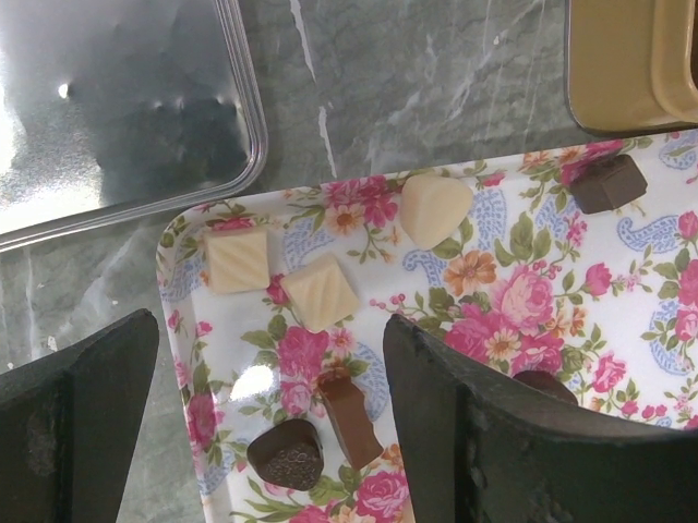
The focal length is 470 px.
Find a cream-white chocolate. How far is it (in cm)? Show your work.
Location: (434, 196)
Endpoints: (427, 249), (441, 177)
Span in pixels = √((441 − 427)² + (249 − 177)²) = 73 px
Actual span ≈ 3.1 cm
Depth = focal length × actual span / span in pixels = 470 × 3.1 / 73 = 20.0 cm
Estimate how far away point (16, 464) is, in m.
0.07
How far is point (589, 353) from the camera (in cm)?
23.2
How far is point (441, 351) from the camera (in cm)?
10.7
